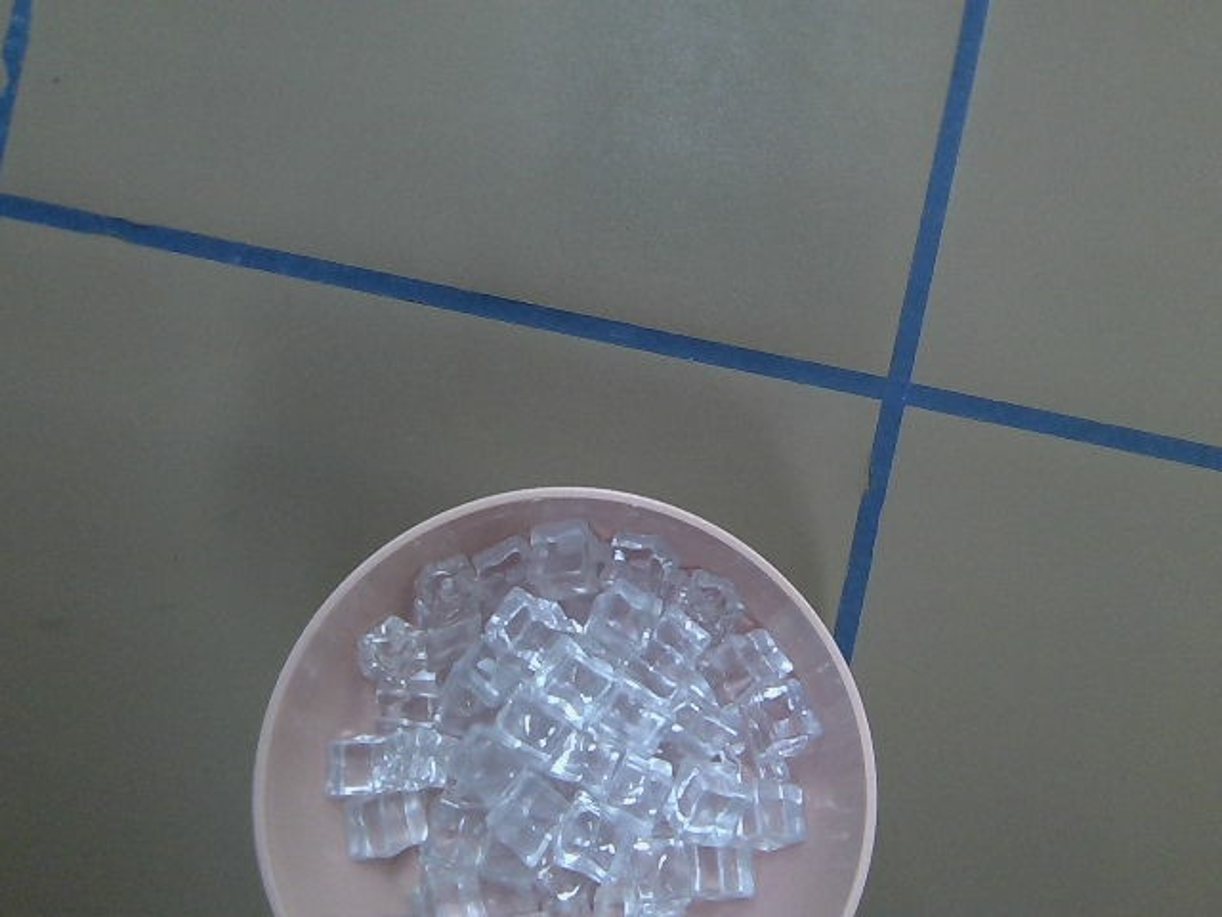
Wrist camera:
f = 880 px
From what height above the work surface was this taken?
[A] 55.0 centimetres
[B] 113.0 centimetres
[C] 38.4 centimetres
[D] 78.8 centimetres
C
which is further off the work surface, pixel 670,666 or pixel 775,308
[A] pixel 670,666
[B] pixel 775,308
A
